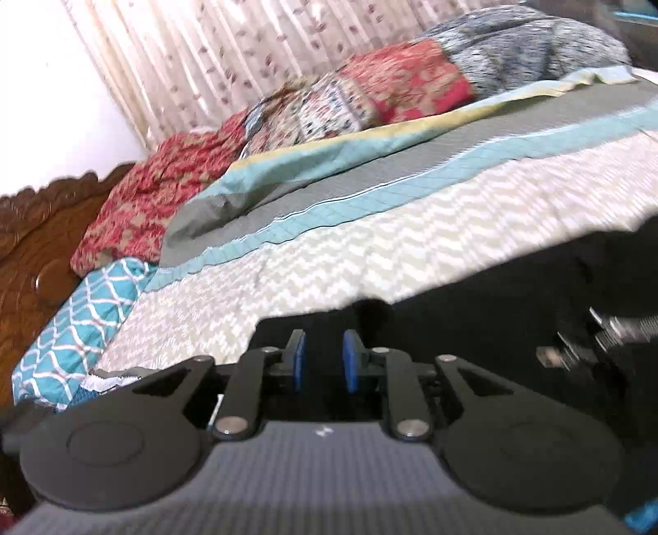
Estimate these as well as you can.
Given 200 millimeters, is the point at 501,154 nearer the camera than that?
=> No
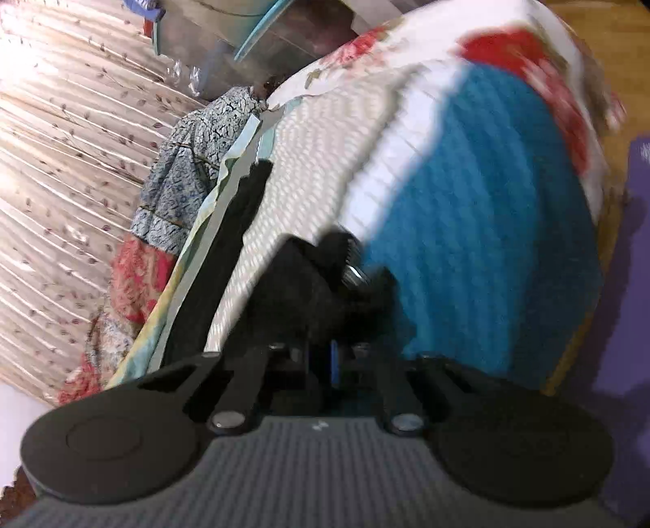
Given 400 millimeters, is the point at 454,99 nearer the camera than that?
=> Yes
